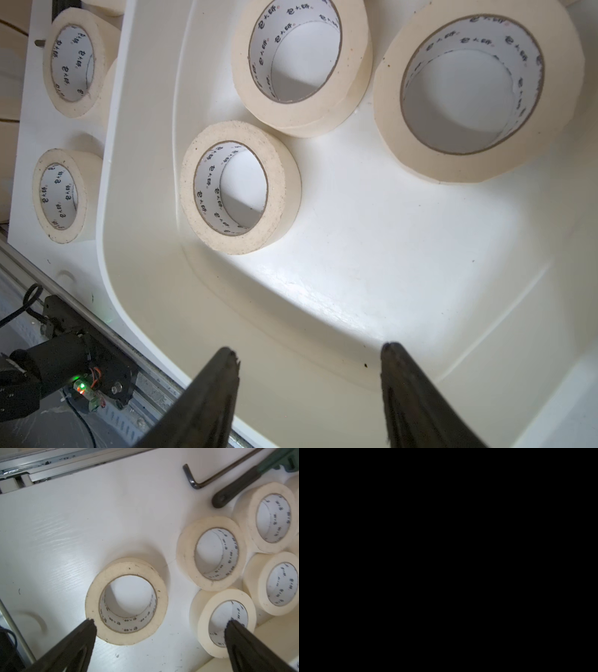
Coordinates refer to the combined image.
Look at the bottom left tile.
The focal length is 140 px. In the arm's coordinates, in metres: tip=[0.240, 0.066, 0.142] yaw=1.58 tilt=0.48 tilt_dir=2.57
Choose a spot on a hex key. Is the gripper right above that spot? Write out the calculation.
Hex key: pixel (234, 465)
Going straight down, the gripper lands at: (138, 575)
Gap right in the image ≈ 0.176 m
Gap up in the image ≈ 0.184 m
Image right, in the arm's axes = (cos(yaw), sin(yaw)) = (cos(1.58), sin(1.58)) = (-0.009, 1.000)
Image up, in the arm's axes = (-sin(yaw), cos(yaw)) = (-1.000, -0.009)
Move = gap right × image right + gap up × image up = 0.176 × (-0.009, 1.000) + 0.184 × (-1.000, -0.009) = (-0.186, 0.174) m
Target = tip + move = (0.240, 0.066) + (-0.186, 0.174) = (0.054, 0.240) m
Distance to move = √((-0.186)² + 0.174²) = 0.255 m
Lined up (within 0.02 m)? 0.255 ≥ 0.02, so no
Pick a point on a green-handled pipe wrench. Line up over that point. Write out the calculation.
Green-handled pipe wrench: pixel (262, 468)
Going straight down, the gripper lands at: (138, 575)
Gap right in the image ≈ 0.231 m
Gap up in the image ≈ 0.180 m
Image right, in the arm's axes = (cos(yaw), sin(yaw)) = (cos(1.58), sin(1.58)) = (-0.009, 1.000)
Image up, in the arm's axes = (-sin(yaw), cos(yaw)) = (-1.000, -0.009)
Move = gap right × image right + gap up × image up = 0.231 × (-0.009, 1.000) + 0.180 × (-1.000, -0.009) = (-0.182, 0.229) m
Target = tip + move = (0.240, 0.066) + (-0.182, 0.229) = (0.058, 0.295) m
Distance to move = √((-0.182)² + 0.229²) = 0.293 m
Lined up before moving (within 0.02 m)? 0.293 ≥ 0.02, so no
